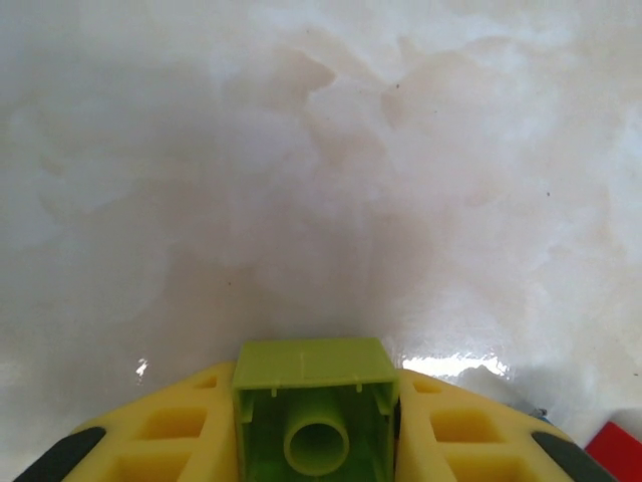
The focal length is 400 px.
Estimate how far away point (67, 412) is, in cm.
9.4
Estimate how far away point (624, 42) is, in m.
0.094
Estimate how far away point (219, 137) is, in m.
0.087
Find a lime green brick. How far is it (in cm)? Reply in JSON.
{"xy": [315, 401], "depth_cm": 7.7}
